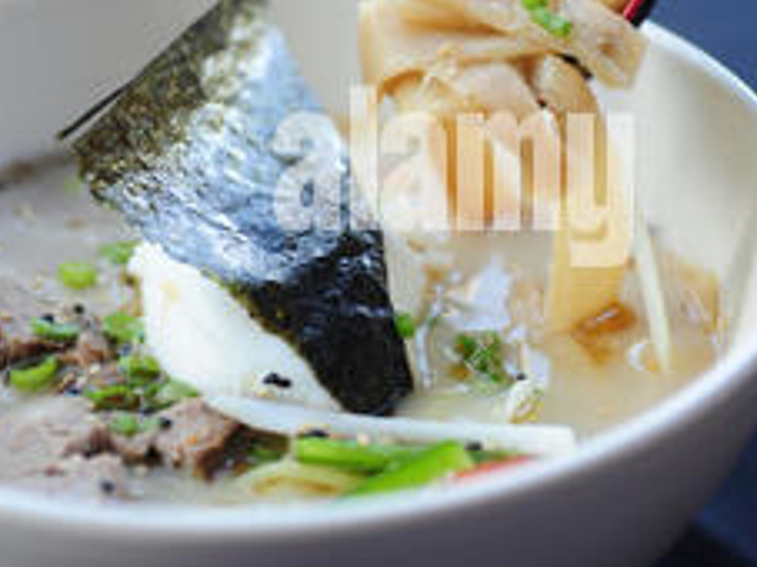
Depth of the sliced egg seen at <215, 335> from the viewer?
Maybe 49 cm.

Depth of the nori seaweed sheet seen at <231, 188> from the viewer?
Maybe 51 cm.

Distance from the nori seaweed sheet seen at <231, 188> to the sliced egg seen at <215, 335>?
Around 3 cm.

